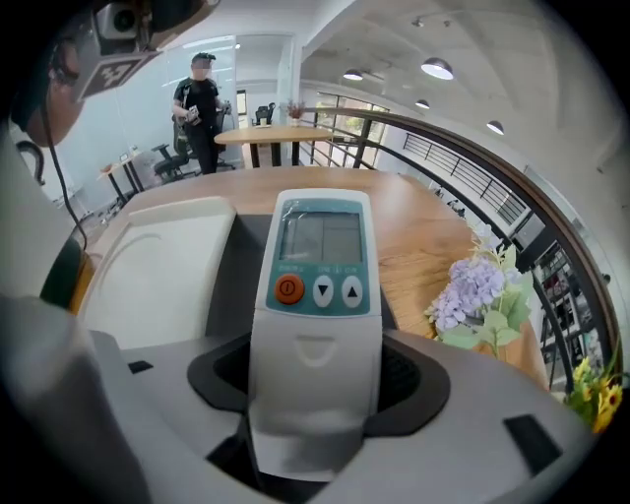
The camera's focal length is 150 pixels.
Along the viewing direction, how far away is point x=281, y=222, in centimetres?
9.2 centimetres
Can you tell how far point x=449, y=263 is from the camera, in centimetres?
22.1 centimetres
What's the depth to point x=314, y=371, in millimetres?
63 millimetres
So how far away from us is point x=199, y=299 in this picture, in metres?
0.076 metres
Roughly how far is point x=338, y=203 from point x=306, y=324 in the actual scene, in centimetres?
7.4 centimetres
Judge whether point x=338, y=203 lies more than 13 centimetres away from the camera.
No
